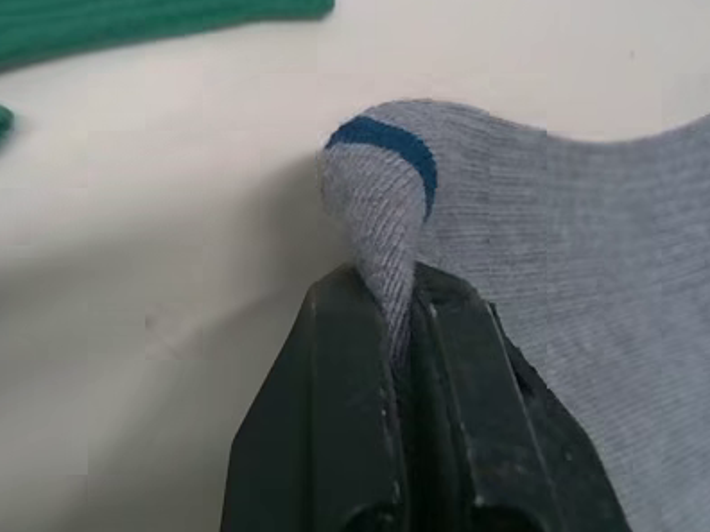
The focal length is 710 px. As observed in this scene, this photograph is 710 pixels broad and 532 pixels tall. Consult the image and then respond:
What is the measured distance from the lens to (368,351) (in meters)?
0.071

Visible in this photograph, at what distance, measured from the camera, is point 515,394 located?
6.8cm

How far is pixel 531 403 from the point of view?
69 millimetres

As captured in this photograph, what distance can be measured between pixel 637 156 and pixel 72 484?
4.51 inches

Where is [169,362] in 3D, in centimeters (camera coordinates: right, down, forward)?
(-3.0, 1.6, 11.4)

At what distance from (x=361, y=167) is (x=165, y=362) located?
4.8 cm

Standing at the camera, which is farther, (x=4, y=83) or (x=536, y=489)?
(x=4, y=83)

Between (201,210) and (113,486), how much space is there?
0.159 ft

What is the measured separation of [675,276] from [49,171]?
11.2cm

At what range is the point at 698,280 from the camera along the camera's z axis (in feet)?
0.434

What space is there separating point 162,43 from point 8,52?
0.030 meters

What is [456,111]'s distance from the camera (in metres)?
0.112

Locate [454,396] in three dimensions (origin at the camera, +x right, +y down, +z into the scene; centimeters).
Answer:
(0.9, 1.2, 6.6)

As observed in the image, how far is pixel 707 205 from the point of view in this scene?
14.0cm

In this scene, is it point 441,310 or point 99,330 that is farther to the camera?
point 99,330

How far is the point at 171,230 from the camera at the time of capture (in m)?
0.122

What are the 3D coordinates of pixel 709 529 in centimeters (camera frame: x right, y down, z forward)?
(5.6, 4.1, 11.7)

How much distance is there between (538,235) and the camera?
11.8 centimetres

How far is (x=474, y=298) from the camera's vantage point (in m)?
0.078

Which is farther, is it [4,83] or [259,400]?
[4,83]

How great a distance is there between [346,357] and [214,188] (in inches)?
2.67

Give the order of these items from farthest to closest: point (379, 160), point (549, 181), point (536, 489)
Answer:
point (549, 181)
point (379, 160)
point (536, 489)

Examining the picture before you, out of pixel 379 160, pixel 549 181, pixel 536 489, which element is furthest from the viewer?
pixel 549 181
